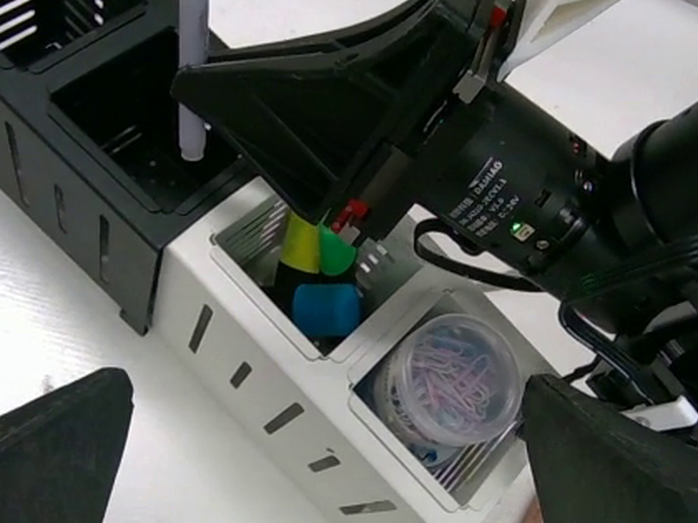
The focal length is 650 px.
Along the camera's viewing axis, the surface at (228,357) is 32.2 cm out.
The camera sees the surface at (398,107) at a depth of 22.2 cm.
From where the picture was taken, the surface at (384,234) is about 24.9 cm away.
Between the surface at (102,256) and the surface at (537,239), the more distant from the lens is the surface at (102,256).
